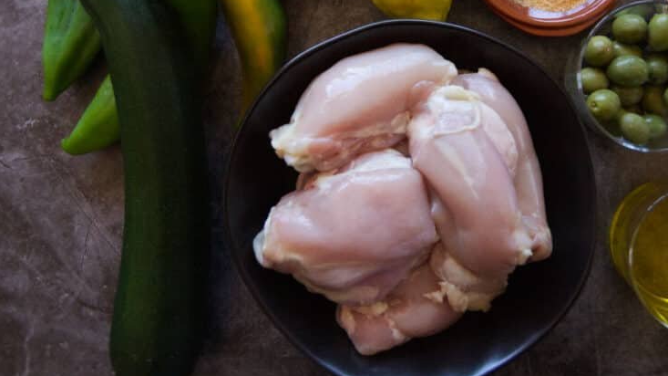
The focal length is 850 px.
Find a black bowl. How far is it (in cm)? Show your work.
Pixel: (474, 329)
Edges: (224, 193), (594, 233)
Size in pixels = sqrt((594 - 224)^2 + (233 - 193)^2) = 372 px
True size ≈ 21.8 cm
Distance = focal length * true size / size in pixels = 850 * 21.8 / 372 = 49.8 cm
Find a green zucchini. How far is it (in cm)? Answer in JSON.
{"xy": [149, 171], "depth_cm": 51.1}
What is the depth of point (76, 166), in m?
0.577
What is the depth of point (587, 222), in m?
0.487
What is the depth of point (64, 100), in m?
0.580
